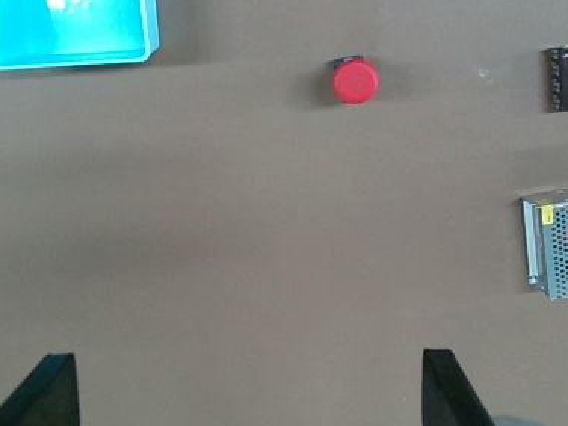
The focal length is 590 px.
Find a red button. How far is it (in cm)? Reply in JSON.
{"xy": [354, 77], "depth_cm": 50.2}
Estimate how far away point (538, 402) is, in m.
0.638
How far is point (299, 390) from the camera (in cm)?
63.7
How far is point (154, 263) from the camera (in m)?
0.611
